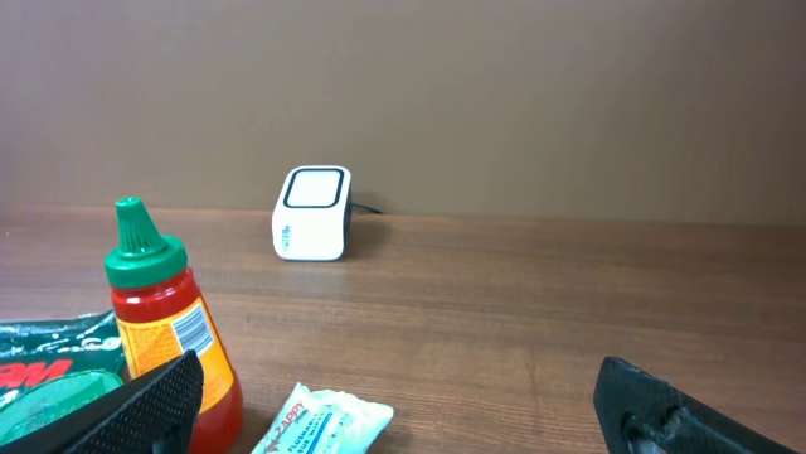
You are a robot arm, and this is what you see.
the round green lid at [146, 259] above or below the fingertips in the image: above
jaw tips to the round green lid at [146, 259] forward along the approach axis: 12 centimeters
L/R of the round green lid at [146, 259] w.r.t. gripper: left
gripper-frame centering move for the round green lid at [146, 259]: left: 14 centimeters, then down: 4 centimeters
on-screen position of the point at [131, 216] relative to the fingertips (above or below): above
